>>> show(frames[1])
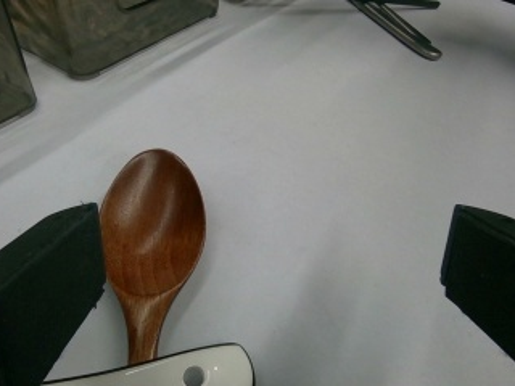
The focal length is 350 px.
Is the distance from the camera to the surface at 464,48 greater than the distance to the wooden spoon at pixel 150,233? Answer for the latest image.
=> yes
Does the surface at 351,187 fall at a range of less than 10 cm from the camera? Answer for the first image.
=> no
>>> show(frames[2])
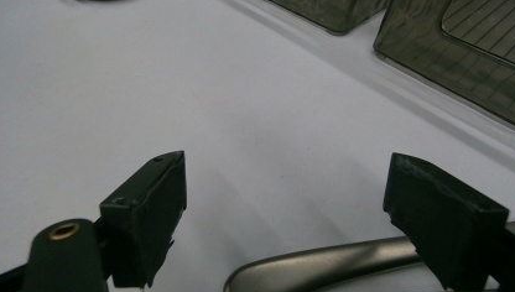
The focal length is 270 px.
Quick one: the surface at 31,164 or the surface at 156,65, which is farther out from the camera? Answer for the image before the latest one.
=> the surface at 156,65
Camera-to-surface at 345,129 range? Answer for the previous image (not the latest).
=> approx. 22.4 cm
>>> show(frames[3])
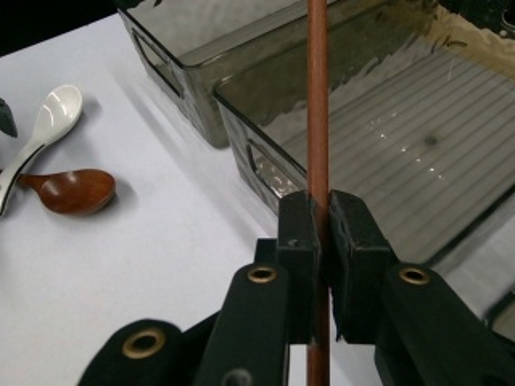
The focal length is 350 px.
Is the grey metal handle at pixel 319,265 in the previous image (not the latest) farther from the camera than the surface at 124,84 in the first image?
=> no
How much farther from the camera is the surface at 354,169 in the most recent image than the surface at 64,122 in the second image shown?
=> 8.7 cm
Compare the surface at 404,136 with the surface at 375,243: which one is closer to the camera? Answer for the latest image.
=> the surface at 375,243
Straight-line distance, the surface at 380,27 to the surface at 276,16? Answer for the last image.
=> approx. 17.2 cm
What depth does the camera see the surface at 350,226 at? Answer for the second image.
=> approx. 12.0 cm
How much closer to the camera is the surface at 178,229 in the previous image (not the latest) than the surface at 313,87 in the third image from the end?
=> 12.8 cm
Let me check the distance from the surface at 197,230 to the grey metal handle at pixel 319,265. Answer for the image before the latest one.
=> approx. 5.4 cm
